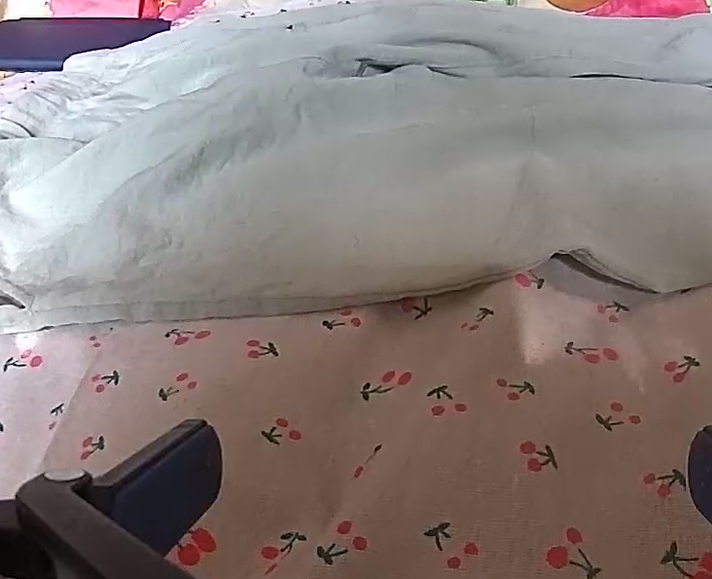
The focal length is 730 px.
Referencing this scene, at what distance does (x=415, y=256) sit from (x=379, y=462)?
0.312 feet

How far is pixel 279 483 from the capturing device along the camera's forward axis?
212 millimetres

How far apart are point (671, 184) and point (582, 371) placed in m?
0.11

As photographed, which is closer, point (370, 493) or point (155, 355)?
point (370, 493)

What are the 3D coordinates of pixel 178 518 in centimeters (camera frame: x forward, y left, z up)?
(12.6, 3.3, -4.2)

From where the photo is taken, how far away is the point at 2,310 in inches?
11.26

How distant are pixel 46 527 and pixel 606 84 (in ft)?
1.18

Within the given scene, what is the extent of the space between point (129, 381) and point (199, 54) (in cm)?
35.5

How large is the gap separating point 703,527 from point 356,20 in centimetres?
45.8

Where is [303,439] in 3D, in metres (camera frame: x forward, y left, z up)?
(0.224, 0.017, -0.047)

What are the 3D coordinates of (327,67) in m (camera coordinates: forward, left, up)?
(0.394, 0.018, 0.124)

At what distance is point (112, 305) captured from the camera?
0.29 m

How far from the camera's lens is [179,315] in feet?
0.92

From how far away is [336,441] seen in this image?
0.728 ft

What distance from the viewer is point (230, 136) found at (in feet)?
1.18

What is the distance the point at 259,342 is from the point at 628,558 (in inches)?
5.71

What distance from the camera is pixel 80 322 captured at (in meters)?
0.29

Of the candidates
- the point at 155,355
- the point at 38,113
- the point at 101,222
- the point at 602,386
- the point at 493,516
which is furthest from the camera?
the point at 38,113

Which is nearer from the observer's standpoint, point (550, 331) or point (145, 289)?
point (550, 331)

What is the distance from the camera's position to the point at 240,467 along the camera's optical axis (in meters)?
0.22

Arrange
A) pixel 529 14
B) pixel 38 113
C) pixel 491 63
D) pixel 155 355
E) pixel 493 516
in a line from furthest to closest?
pixel 529 14 > pixel 38 113 > pixel 491 63 > pixel 155 355 > pixel 493 516

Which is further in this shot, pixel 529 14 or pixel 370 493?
pixel 529 14

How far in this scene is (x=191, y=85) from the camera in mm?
484
